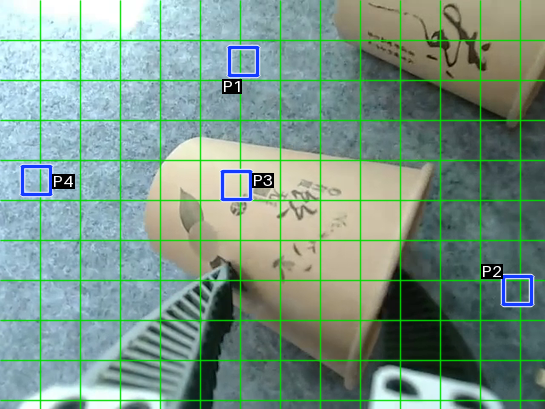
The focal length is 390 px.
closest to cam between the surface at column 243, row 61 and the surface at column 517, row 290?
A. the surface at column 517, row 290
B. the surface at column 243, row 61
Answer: A
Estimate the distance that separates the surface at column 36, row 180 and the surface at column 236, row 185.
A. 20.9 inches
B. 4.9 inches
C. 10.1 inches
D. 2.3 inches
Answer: B
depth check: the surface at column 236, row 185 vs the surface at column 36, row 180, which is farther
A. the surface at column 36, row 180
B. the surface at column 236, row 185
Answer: A
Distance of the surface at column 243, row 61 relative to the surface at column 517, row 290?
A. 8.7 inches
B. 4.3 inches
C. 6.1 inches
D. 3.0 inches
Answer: C
